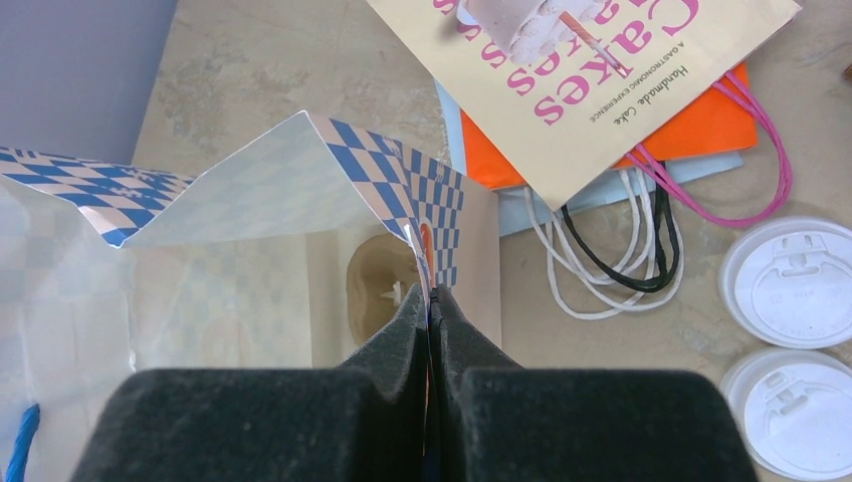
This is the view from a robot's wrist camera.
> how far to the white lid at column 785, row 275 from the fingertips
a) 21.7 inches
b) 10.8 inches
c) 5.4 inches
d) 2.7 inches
b
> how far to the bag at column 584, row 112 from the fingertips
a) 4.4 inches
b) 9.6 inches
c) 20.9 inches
b
